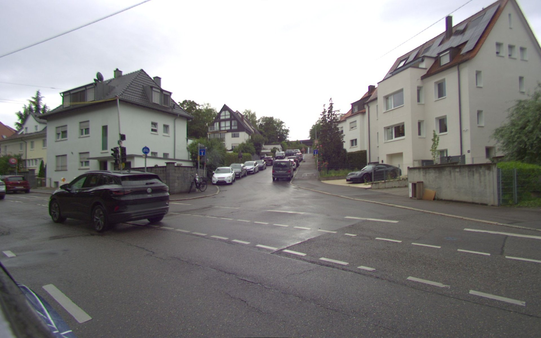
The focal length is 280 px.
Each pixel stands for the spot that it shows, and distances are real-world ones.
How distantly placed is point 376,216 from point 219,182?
17.4m

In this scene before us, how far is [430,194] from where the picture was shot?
42.0 feet

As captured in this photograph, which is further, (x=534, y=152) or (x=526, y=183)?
(x=534, y=152)

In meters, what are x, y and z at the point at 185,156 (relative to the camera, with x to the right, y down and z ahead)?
(-8.94, -1.26, 31.02)

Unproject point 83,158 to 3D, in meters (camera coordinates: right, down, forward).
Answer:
(-17.48, -0.86, 26.93)

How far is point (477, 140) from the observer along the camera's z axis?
21.3 metres

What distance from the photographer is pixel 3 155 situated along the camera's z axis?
48384mm

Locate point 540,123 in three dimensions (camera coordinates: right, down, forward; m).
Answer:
(11.11, -1.77, 11.38)

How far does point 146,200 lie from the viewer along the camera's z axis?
660cm

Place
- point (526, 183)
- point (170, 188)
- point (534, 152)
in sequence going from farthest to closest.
1. point (534, 152)
2. point (526, 183)
3. point (170, 188)

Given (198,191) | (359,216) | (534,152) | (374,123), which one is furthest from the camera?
(374,123)

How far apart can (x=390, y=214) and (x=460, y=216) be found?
1855mm

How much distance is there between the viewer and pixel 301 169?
39493 mm

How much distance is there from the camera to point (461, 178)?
1141 cm

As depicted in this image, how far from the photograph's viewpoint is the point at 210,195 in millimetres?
17452

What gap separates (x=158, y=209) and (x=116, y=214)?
1001 millimetres

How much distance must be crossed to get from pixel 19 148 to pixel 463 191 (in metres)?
59.5

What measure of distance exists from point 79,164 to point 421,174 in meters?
29.0

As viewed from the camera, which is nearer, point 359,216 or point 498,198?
point 359,216

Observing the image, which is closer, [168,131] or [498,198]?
[498,198]

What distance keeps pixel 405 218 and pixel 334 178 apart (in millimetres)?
19034

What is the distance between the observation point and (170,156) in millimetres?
29144

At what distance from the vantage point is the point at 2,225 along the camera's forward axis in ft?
27.7
